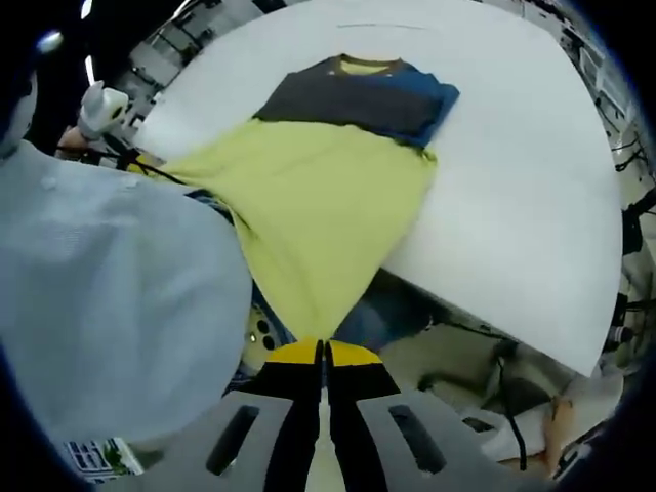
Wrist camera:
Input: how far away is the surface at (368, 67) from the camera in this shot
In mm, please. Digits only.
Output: 285
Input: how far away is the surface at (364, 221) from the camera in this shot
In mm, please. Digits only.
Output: 205
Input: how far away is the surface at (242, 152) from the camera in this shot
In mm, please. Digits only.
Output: 310
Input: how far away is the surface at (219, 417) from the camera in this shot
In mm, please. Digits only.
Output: 45
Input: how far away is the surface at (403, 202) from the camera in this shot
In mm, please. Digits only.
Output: 213
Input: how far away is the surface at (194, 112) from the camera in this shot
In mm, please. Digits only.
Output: 527
